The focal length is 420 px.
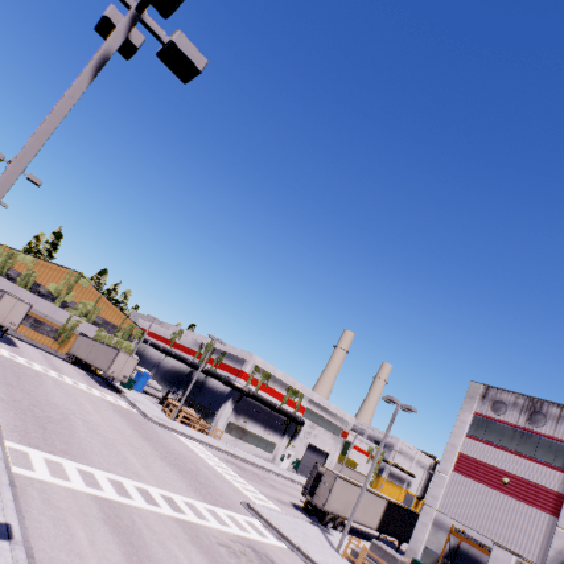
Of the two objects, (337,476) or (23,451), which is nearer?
(23,451)

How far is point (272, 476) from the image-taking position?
148 feet

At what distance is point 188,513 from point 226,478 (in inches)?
502

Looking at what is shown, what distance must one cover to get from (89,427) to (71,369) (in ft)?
77.2

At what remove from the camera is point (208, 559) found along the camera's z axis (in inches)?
589

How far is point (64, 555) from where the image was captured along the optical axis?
10540mm

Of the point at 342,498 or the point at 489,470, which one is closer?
the point at 489,470

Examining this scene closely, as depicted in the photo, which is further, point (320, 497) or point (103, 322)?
point (103, 322)

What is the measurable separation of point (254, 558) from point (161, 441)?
16373 millimetres

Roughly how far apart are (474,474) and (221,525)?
19650 millimetres

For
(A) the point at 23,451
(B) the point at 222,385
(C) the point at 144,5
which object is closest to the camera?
(C) the point at 144,5

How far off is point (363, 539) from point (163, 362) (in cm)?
4197

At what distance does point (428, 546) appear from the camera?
29.1 meters

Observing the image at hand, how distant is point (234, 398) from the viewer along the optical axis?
50905 millimetres

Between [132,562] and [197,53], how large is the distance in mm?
13298

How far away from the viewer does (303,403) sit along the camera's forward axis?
2281 inches

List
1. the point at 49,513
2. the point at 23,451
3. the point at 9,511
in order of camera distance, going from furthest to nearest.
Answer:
1. the point at 23,451
2. the point at 49,513
3. the point at 9,511

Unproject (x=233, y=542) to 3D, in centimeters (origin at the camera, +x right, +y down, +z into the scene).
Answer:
(-217, 1153, 1811)

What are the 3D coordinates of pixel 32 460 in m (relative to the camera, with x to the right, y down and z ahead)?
(-9.40, 6.76, 15.47)

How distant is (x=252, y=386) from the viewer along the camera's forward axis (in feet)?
173

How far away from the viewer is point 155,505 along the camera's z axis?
692 inches

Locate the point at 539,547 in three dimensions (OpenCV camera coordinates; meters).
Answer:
(15.63, 16.24, 25.27)

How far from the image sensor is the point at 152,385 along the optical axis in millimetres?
60032
